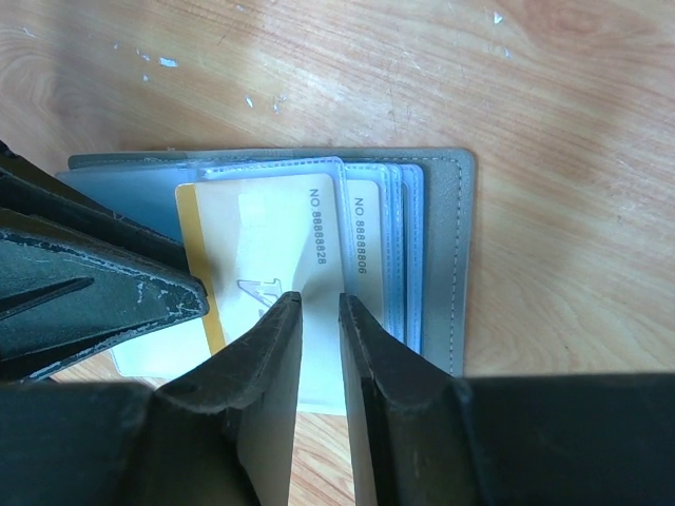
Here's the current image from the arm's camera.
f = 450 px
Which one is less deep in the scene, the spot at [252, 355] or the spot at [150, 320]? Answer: Should be the spot at [252, 355].
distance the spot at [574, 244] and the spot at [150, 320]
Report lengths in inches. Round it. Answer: About 5in.
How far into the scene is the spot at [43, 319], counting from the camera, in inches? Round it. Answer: Depth: 5in.
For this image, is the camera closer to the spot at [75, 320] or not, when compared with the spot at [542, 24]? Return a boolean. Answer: False
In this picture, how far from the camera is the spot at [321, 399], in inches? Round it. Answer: That's 7in.
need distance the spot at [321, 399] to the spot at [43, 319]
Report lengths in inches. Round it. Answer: Looks like 4in.
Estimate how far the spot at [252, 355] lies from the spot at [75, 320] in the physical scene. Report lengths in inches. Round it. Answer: Roughly 3in in a straight line.
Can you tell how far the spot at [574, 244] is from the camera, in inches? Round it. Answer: 5in from the camera.
